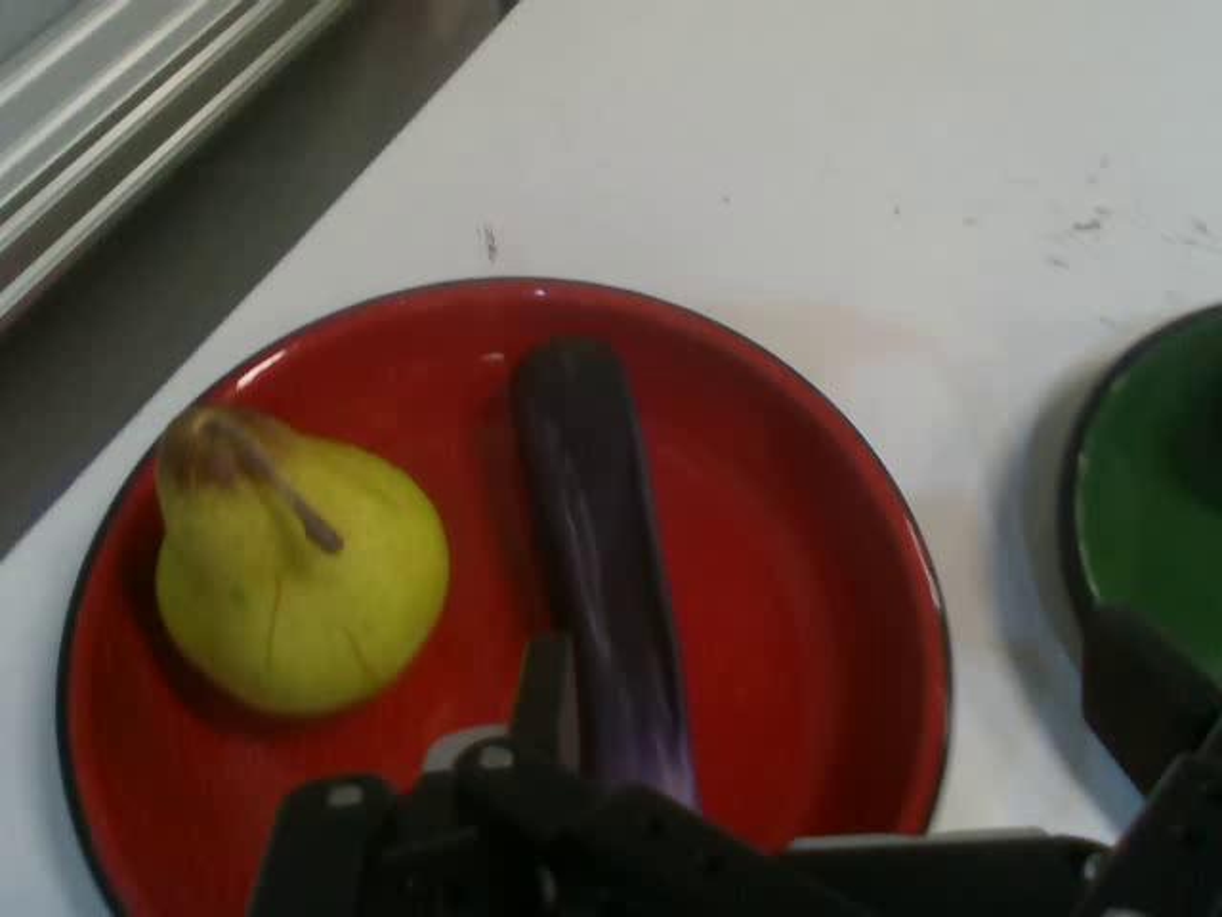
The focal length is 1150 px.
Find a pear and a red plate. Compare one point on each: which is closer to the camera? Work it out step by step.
Pear: at (298, 583), depth ≈ 28.7 cm
Red plate: at (804, 516), depth ≈ 37.0 cm
Compare the depths: 28.7 < 37.0
Closer: pear
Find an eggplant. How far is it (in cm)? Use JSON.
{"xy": [602, 554], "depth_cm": 33.3}
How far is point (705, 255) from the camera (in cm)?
44.4
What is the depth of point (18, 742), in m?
0.33
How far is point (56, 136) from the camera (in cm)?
44.4
